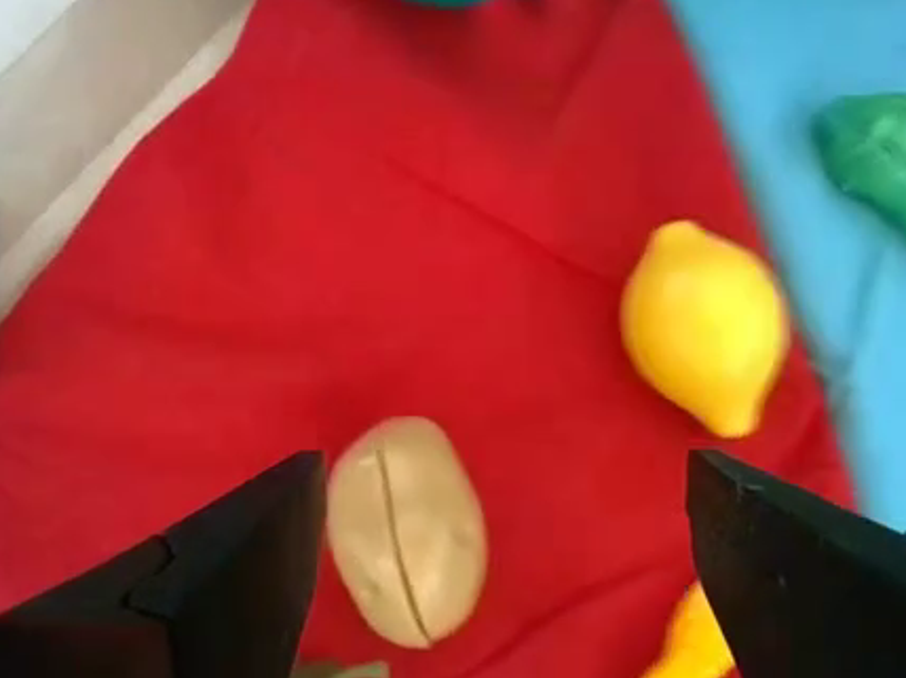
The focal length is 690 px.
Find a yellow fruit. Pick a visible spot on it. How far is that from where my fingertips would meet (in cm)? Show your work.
Where the fingertips would meet: pixel (487, 484), depth ≈ 11.0 cm
Yellow fruit: pixel (702, 305), depth ≈ 18.5 cm
Ahead = object depth − fingertip depth = 18.5 − 11.0 = 7.5 cm
Right of the fingertips ≈ 6.5 cm
Down from the fingertips ≈ -3.5 cm
Distance = √(ahead² + right² + down²) = √(7.5² + 6.5² + (-3.5)²) = 10.5 cm
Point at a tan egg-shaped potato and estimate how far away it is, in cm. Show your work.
Position in the image: (406, 514)
Edge pixels: (360, 438), (456, 629)
Span in pixels = √((456 − 360)² + (629 − 438)²) = 214 px
True span ≈ 5.2 cm
Depth = focal length × true span ÷ span in pixels = 690 × 5.2 ÷ 214 = 16.8 cm
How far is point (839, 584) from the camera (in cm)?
6.6
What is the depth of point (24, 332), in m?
0.195
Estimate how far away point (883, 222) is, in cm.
23.2
